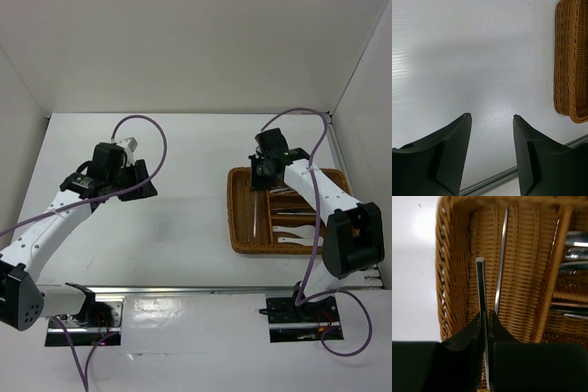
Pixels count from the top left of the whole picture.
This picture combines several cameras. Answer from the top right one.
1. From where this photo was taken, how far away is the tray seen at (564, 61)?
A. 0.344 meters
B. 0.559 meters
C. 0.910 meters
A
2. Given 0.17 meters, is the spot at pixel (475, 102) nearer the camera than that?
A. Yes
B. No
B
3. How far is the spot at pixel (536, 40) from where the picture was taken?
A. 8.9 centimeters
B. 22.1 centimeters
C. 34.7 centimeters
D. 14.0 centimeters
C
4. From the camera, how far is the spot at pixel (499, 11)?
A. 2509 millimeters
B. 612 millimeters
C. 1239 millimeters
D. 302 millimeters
D
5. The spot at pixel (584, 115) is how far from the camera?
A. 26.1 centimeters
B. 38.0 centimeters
B
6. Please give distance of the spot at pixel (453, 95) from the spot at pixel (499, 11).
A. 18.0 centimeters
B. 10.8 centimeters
A
